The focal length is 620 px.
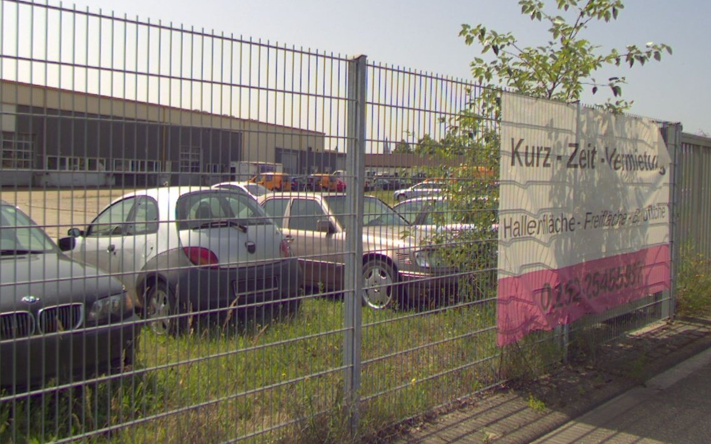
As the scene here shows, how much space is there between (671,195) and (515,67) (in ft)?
7.28

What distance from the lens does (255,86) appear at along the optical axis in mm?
2846

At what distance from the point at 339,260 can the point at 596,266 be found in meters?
2.99

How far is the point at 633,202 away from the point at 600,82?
1130 millimetres

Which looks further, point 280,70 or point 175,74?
point 280,70

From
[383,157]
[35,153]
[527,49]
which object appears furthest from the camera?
[35,153]

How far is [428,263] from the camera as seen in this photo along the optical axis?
22.4ft

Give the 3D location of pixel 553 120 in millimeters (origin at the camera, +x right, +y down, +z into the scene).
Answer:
(1515, -762, 4930)

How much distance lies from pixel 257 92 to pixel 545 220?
2.77 meters

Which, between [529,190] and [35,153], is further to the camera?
[35,153]

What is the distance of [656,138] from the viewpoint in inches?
251

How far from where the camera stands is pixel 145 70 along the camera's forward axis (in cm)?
247

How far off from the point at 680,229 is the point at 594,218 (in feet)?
6.88

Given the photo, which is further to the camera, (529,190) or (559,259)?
(559,259)

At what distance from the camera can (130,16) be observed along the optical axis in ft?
7.96

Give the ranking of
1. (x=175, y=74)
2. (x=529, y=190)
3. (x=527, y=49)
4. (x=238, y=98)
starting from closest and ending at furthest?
(x=175, y=74) < (x=238, y=98) < (x=529, y=190) < (x=527, y=49)

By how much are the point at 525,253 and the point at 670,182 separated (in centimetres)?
297

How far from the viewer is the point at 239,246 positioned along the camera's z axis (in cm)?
580

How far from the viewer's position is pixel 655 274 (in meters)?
6.74

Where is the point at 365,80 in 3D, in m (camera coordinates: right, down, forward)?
(0.05, -0.73, 3.32)

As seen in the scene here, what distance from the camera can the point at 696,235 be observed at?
8.47 m

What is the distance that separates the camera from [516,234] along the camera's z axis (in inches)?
182

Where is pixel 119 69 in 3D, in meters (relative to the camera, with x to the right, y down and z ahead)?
(-0.95, -0.59, 2.37)
